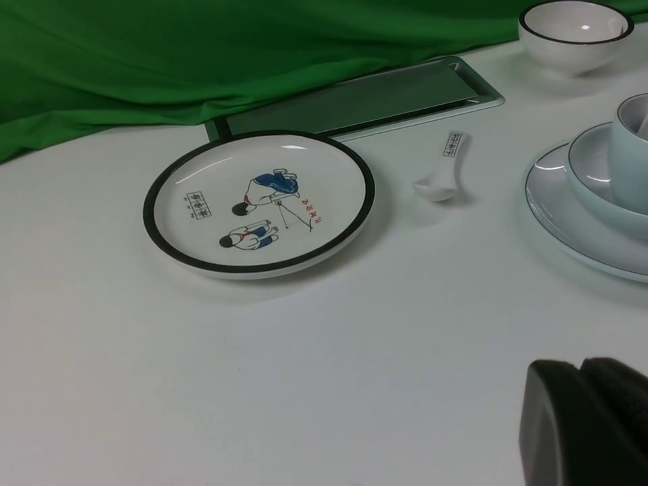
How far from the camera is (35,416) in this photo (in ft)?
1.276

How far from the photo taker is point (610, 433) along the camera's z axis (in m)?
0.090

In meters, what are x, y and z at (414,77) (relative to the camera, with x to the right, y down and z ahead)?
(0.101, -0.183, 0.678)

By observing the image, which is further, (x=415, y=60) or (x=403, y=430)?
(x=415, y=60)

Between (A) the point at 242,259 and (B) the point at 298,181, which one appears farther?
(B) the point at 298,181

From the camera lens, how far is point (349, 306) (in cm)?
43.6

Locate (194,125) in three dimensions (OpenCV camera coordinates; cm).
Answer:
(-13.6, -12.3, 64.2)

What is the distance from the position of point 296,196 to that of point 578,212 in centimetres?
22.9

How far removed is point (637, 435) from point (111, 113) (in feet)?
2.068

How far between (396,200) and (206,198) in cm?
16.4

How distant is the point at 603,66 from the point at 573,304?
0.368 m

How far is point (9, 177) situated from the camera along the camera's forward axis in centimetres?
59.4

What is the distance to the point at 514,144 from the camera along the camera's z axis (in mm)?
571

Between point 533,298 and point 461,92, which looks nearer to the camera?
point 533,298

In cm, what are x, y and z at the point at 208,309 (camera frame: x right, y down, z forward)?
(-8.4, 4.8, 44.5)

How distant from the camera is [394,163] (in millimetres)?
563

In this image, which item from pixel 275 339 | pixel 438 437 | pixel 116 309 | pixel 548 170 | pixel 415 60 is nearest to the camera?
pixel 438 437

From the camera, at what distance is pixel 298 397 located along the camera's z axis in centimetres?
38.3

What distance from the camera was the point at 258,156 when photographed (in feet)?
1.859

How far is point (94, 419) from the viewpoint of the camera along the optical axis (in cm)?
38.4

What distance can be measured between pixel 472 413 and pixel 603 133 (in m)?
0.266

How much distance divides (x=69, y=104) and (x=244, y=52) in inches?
7.36

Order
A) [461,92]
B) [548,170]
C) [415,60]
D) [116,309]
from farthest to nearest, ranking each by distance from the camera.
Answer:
[415,60] > [461,92] > [548,170] > [116,309]
